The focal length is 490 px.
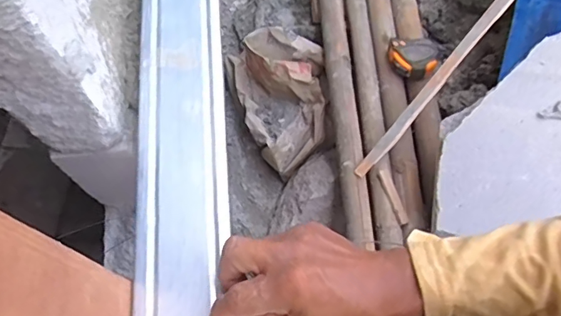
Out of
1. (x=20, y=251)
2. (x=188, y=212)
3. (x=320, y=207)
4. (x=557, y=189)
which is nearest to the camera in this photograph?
(x=20, y=251)

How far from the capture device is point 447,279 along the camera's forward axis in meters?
0.321

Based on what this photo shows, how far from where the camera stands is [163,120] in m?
0.410

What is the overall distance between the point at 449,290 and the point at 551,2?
774 millimetres

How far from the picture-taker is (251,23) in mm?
1141

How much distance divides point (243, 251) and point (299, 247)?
0.037 meters

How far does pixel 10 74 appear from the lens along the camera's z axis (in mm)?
336

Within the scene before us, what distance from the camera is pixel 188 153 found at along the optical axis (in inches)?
15.60

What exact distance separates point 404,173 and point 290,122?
0.886ft

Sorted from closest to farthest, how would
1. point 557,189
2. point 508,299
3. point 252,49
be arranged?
1. point 508,299
2. point 557,189
3. point 252,49

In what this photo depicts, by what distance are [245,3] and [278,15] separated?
0.366 feet

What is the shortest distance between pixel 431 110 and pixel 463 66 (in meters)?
0.190

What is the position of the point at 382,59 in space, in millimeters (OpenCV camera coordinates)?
(203, -195, 977)

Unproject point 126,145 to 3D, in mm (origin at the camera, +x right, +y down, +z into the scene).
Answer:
(-139, -12, 443)

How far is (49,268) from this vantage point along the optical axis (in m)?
0.240

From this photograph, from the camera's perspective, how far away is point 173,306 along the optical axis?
348 millimetres

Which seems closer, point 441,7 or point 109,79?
point 109,79

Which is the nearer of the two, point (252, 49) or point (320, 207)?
point (320, 207)

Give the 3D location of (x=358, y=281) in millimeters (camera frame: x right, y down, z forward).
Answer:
(51, 80, 321)

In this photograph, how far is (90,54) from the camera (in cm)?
37.4

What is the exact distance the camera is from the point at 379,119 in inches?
36.58

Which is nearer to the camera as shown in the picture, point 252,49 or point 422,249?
point 422,249

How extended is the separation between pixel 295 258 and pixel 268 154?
0.709 metres
